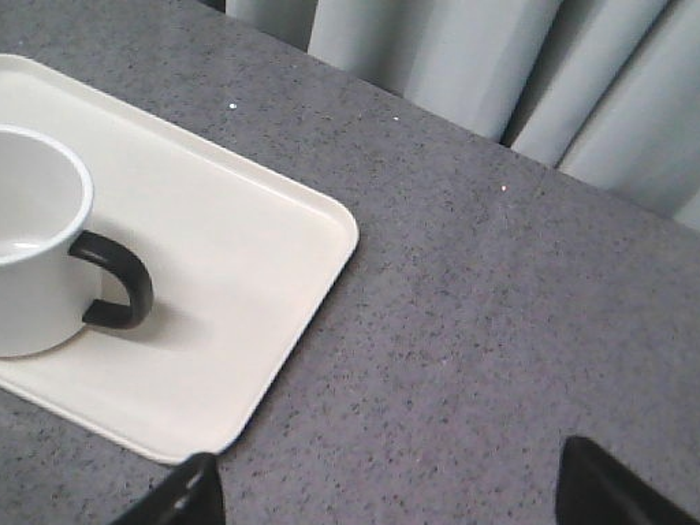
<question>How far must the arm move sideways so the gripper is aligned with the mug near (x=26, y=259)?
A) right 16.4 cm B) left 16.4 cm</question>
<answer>B) left 16.4 cm</answer>
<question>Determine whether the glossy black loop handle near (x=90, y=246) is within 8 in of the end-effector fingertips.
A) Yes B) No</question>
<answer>B) No</answer>
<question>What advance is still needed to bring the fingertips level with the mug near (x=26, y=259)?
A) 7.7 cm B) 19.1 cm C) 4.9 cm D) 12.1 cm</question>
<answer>B) 19.1 cm</answer>
